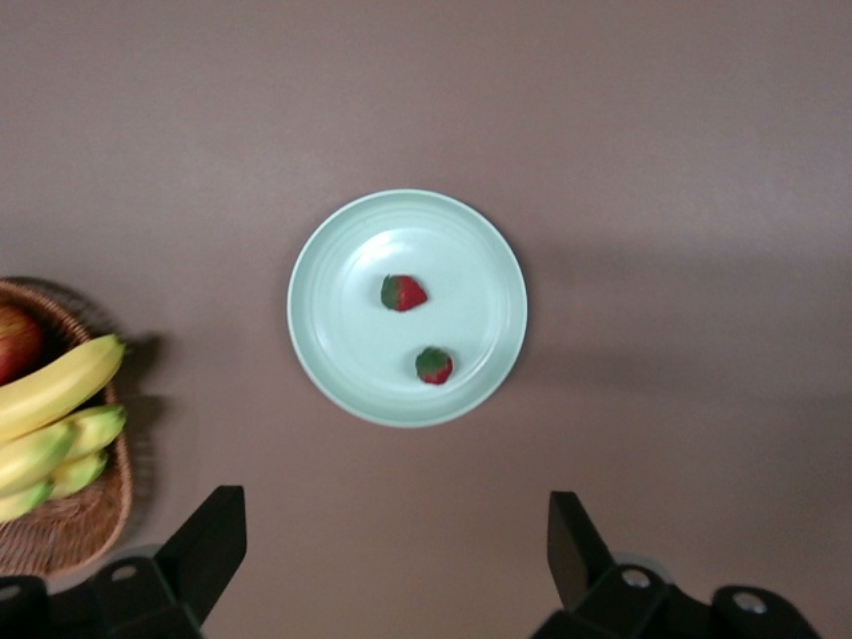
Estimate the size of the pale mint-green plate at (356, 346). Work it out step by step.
Actual size ≈ 19.8 cm
Edge pixels: (288, 308), (526, 308)
Size in pixels = 526 - 288 = 238 px
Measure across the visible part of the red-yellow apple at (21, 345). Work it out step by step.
Actual size ≈ 5.5 cm
Edge pixels: (21, 309), (21, 374)
Size in pixels = 374 - 309 = 65 px
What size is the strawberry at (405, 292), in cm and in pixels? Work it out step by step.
Actual size ≈ 3.7 cm
Edge pixels: (381, 292), (425, 292)
Size in pixels = 425 - 381 = 44 px
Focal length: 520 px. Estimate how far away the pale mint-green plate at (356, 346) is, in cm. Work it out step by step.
Depth = focal length · actual size / size in pixels = 520 · 19.8 / 238 = 43.3 cm
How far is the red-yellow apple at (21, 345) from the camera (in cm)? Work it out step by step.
Depth = focal length · actual size / size in pixels = 520 · 5.5 / 65 = 44.0 cm
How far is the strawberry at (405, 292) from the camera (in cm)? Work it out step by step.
Depth = focal length · actual size / size in pixels = 520 · 3.7 / 44 = 43.7 cm
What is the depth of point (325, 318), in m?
0.44
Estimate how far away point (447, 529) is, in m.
0.49
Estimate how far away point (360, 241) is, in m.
0.43
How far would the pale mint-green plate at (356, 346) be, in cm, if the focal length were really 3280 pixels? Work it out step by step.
Depth = focal length · actual size / size in pixels = 3280 · 19.8 / 238 = 272.9 cm
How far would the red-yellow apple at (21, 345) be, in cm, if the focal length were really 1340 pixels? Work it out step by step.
Depth = focal length · actual size / size in pixels = 1340 · 5.5 / 65 = 113.4 cm
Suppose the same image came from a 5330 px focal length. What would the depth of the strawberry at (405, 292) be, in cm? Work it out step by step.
Depth = focal length · actual size / size in pixels = 5330 · 3.7 / 44 = 448.2 cm
